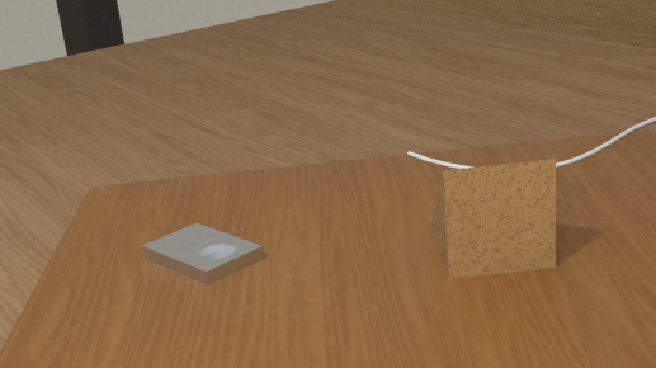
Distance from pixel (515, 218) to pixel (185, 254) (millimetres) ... 188 mm
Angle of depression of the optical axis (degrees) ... 20°
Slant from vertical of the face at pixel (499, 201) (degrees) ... 0°
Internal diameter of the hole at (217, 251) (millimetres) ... 20 mm
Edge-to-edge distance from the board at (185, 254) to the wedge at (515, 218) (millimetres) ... 100 mm
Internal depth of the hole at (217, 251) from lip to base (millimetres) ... 5 mm
